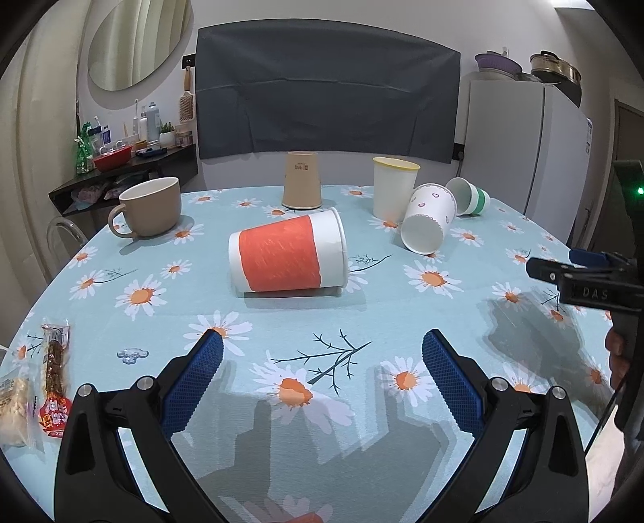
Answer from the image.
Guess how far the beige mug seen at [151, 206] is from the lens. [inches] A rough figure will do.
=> ~11 in
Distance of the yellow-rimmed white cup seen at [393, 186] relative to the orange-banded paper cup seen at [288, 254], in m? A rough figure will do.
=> ~0.22 m
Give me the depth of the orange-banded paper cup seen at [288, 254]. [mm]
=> ~185 mm
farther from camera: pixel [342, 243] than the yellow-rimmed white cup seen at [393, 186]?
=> No
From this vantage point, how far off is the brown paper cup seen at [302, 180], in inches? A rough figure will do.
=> ~15 in
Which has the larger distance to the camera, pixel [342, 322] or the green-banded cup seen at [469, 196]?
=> The green-banded cup seen at [469, 196]
